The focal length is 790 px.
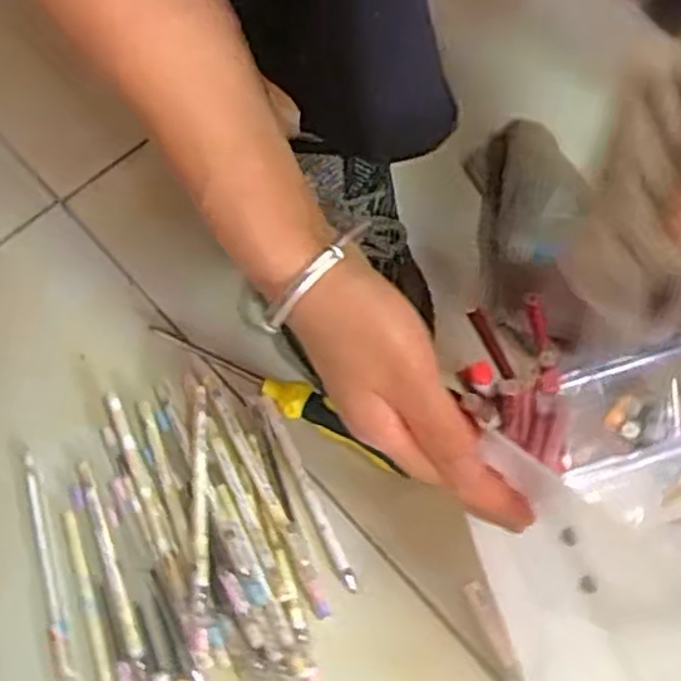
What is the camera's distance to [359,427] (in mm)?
334

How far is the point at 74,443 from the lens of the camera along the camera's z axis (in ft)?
1.65

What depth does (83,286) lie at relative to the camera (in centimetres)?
55.8

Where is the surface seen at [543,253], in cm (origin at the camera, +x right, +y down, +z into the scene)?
(14.0, -5.9, 54.5)

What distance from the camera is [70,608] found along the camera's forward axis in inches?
18.23

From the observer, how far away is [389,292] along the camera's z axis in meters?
0.32

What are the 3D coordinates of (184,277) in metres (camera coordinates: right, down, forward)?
(-0.109, -0.044, 0.557)

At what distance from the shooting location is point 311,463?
499 millimetres

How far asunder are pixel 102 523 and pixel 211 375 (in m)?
0.11

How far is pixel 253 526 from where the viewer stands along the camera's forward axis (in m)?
0.47

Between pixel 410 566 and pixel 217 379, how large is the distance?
0.554 feet

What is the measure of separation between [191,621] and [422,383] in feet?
0.75

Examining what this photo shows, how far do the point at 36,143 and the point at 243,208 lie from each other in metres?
0.43

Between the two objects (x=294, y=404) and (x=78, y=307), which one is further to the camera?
(x=78, y=307)

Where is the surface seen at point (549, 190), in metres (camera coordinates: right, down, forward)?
(0.144, -0.103, 0.546)

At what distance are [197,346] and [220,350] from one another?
0.01 metres

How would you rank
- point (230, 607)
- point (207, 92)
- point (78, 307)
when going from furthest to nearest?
1. point (78, 307)
2. point (230, 607)
3. point (207, 92)

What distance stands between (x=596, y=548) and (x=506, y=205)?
0.29 meters

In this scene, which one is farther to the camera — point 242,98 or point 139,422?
point 139,422

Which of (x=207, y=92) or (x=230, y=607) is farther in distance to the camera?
(x=230, y=607)

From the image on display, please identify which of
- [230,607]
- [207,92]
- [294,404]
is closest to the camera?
[207,92]

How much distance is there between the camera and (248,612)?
0.45 meters

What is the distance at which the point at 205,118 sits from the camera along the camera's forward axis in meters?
0.32
